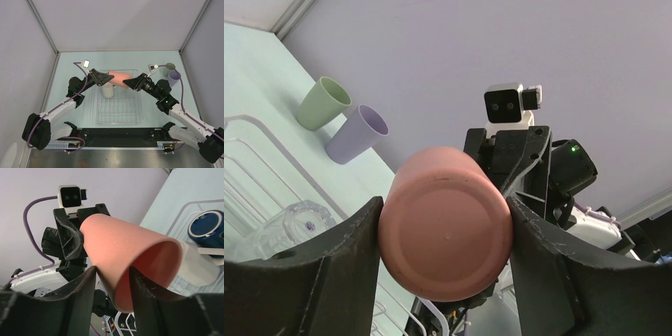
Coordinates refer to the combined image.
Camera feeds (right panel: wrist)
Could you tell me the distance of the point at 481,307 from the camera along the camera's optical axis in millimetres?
733

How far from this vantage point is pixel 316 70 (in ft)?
2.555

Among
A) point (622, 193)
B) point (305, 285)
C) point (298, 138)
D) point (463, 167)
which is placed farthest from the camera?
point (622, 193)

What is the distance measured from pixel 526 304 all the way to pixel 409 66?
74.2 cm

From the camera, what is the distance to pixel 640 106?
0.717 meters

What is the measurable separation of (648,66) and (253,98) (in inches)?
35.55

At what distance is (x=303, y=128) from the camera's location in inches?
23.10

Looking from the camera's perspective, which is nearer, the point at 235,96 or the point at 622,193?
the point at 235,96

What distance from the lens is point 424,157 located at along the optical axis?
5.30 inches

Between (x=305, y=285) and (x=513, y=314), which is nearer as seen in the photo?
(x=305, y=285)

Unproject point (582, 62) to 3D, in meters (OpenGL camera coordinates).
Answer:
(0.339, 0.277, -0.699)

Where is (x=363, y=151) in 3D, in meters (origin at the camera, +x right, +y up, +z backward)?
(-0.194, 0.043, -0.606)

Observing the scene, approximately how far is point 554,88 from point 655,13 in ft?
0.893

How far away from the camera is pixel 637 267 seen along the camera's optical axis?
0.145ft

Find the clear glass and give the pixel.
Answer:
(287, 224)

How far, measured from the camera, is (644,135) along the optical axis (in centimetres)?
73.9

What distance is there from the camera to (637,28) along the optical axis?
2.168ft

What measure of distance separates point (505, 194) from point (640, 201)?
0.775 m
